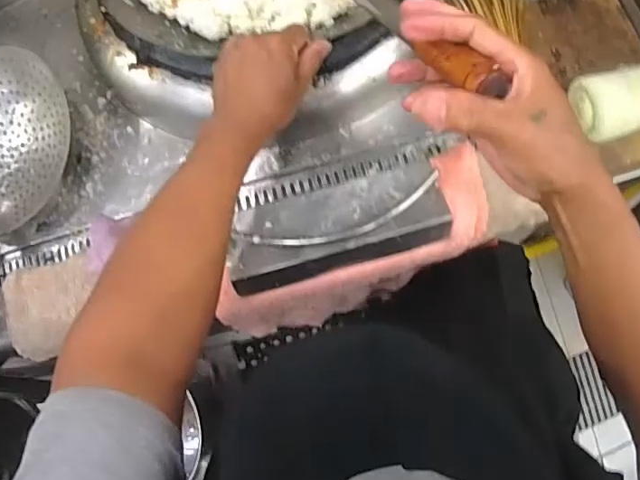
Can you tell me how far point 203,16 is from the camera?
0.62m

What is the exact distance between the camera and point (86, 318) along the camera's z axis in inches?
13.73

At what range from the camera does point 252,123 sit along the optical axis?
46.1 centimetres

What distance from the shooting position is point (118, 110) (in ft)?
2.36

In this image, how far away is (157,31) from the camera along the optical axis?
1.926ft

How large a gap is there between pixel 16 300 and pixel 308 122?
0.42 m

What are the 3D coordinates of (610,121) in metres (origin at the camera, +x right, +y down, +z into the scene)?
(0.338, -0.135, 0.573)

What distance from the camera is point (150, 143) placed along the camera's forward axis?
710 mm

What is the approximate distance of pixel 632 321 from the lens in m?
0.33

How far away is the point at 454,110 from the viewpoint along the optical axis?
0.30 metres

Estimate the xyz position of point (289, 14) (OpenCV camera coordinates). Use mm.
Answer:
(-38, -268, 626)

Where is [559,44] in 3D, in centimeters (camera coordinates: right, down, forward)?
(31.9, -26.0, 66.0)

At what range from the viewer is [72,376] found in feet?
1.09
